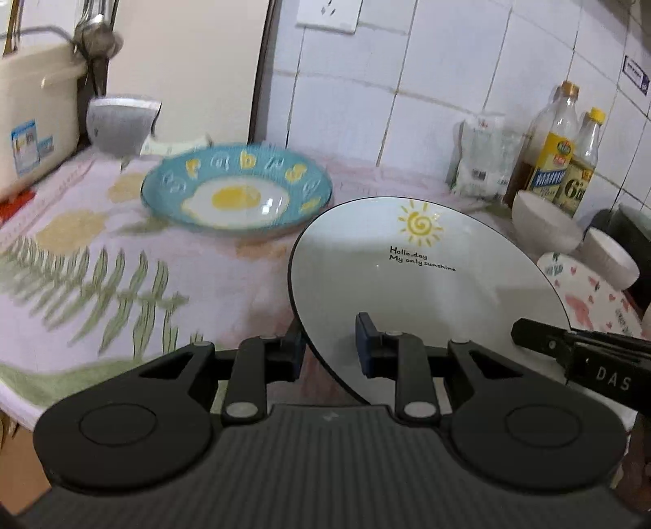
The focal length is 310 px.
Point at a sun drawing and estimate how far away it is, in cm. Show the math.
Location: (421, 228)
Opposite edges: (408, 208), (434, 240)
Size in pixels = √((434 - 408)² + (240 - 208)²) = 41 px
Actual size ≈ 3.6 cm
Distance = focal length · actual size / size in pixels = 310 · 3.6 / 41 = 27.2 cm
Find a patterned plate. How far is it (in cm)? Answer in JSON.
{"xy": [222, 188], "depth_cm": 32.9}
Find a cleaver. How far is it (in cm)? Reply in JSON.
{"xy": [121, 123], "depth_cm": 36.3}
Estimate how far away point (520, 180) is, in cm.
45.8
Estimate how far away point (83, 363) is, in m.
0.143
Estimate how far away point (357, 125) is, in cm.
44.8
